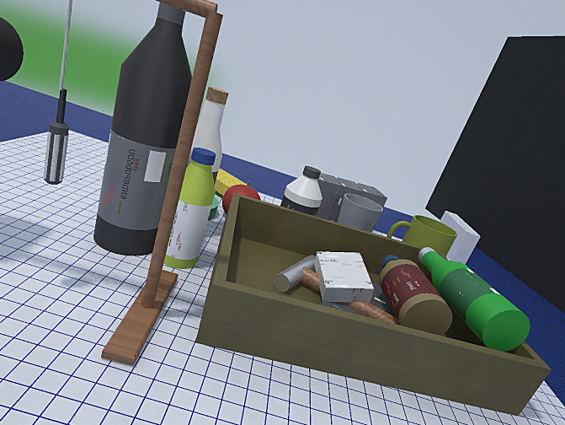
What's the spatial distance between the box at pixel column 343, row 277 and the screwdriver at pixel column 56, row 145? 38.9cm
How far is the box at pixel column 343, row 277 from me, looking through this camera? 56.5cm
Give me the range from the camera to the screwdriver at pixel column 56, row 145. 36.6cm
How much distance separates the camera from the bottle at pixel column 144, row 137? 47.3cm
